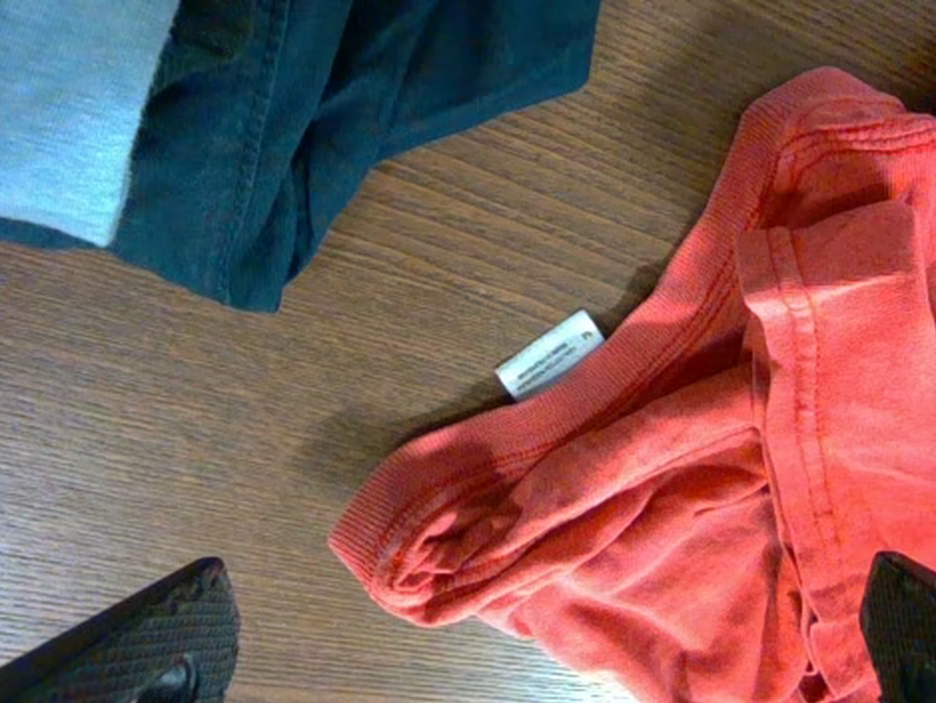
**In the image from the wrist camera, what shift lines the gripper up on the dark blue garment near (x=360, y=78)?
[A] 4 cm right, 7 cm up
[B] 4 cm right, 7 cm down
[C] 4 cm left, 7 cm up
[D] 4 cm left, 7 cm down**
C

**the move, not forward, that aims the claw at the light blue-grey fabric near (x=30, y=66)?
[A] 8 cm right, 7 cm down
[B] 8 cm right, 7 cm up
[C] 8 cm left, 7 cm up
[D] 8 cm left, 7 cm down**
C

**Is the small white tag beyond where the jaws end up after a 20 cm advance along their pointing direction?
[A] Yes
[B] No**
B

**Distance of the light blue-grey fabric from the lens?
[A] 10 cm
[B] 6 cm
[C] 4 cm**
A

**how far away is the dark blue garment from the camera in this shot
[A] 7 cm
[B] 3 cm
[C] 30 cm
[D] 14 cm**
D

